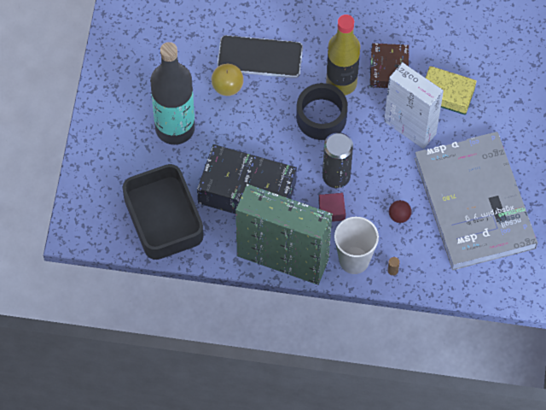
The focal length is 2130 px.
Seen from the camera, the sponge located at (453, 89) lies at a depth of 4.03m.
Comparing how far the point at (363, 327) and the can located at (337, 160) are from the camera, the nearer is the can located at (337, 160).
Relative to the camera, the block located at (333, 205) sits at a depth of 3.93m.
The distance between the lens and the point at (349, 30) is 3.87m.
